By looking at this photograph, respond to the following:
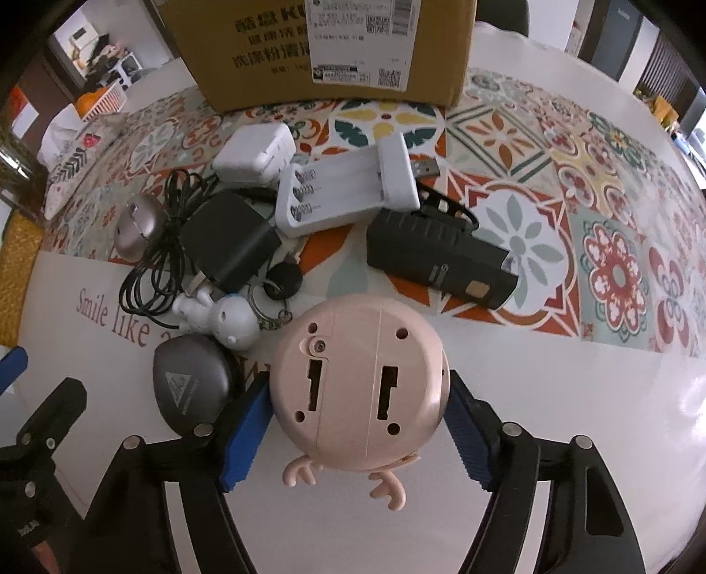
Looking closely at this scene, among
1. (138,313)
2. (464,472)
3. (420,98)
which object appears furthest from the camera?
(420,98)

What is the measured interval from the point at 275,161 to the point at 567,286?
192 mm

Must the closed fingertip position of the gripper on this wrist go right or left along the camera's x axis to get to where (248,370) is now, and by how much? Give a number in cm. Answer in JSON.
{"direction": "left", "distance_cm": 5.8}

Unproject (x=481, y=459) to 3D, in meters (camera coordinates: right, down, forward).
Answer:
(0.038, 0.048, 0.067)

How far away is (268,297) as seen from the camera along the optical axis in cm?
14.1

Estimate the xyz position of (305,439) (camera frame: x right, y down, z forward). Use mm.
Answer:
(-18, 48, 87)

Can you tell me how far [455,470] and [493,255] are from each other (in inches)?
4.05

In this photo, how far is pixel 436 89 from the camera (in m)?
0.151

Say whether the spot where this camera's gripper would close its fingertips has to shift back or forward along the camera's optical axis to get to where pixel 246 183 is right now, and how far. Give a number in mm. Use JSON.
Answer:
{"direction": "forward", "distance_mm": 23}

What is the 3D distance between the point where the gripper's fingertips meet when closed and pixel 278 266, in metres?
0.072

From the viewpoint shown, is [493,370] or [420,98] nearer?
[493,370]

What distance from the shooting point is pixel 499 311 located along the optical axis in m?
0.127

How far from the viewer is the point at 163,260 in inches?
5.58

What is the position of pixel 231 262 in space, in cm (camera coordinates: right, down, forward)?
(-6.1, -2.0, 12.2)

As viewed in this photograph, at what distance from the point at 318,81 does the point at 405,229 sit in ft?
0.534

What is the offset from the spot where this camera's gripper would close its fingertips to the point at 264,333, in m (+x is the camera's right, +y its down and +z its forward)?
(-0.049, -0.021, 0.007)

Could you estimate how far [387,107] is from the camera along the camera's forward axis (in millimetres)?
177

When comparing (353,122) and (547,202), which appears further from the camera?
(353,122)

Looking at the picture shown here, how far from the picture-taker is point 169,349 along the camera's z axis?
11.2 centimetres

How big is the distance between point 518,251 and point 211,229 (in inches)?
6.71

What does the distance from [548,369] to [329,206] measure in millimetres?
146

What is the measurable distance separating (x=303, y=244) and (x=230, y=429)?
104 mm

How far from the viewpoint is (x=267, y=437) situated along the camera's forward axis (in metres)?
0.122

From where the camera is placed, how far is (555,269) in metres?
0.129

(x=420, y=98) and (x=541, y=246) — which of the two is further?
(x=420, y=98)

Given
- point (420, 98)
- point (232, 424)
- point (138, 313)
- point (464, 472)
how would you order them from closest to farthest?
point (232, 424), point (464, 472), point (138, 313), point (420, 98)

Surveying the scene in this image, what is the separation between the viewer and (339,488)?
0.369ft
